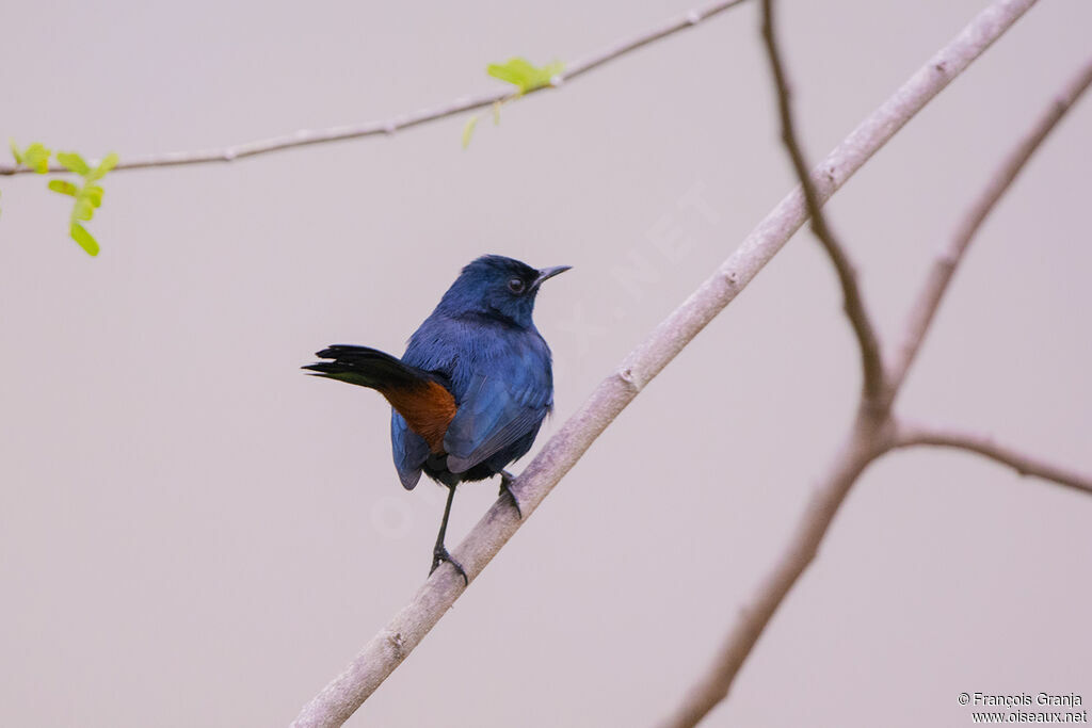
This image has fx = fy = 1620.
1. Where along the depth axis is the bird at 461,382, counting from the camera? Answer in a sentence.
The bird at 461,382 has a depth from the camera of 0.594 metres.
